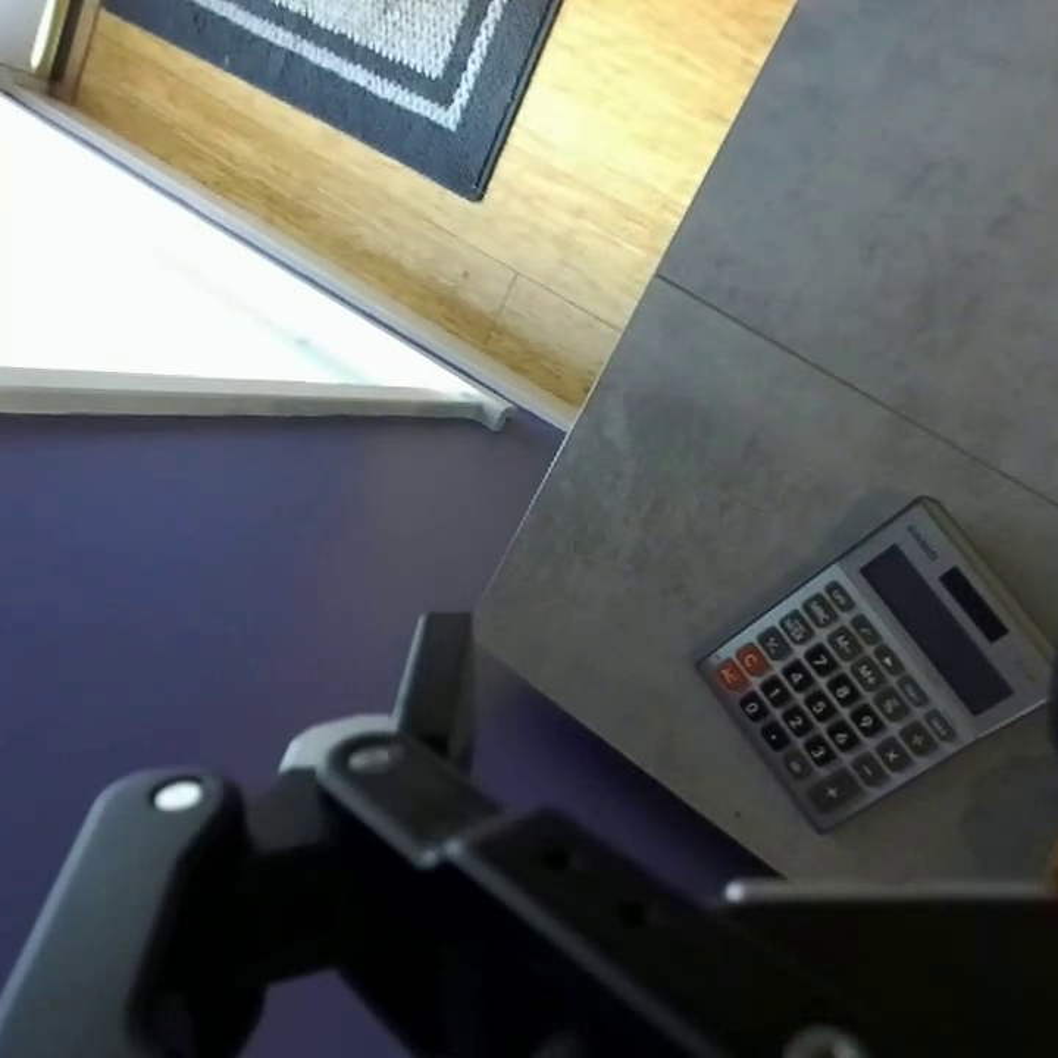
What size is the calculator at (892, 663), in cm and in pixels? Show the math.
Real span ≈ 14.3 cm
Endpoints: (763, 759), (1000, 585)
Span in the image = sqrt((1000 - 763)^2 + (759 - 585)^2) = 294 px
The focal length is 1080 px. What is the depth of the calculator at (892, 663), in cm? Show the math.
Distance from the camera = focal length * real span / span in the image = 1080 * 14.3 / 294 = 52.5 cm
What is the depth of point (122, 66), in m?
1.70
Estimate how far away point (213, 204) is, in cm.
157.2
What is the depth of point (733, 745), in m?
0.55
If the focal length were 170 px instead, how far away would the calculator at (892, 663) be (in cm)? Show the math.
Distance from the camera = focal length * real span / span in the image = 170 * 14.3 / 294 = 8.3 cm
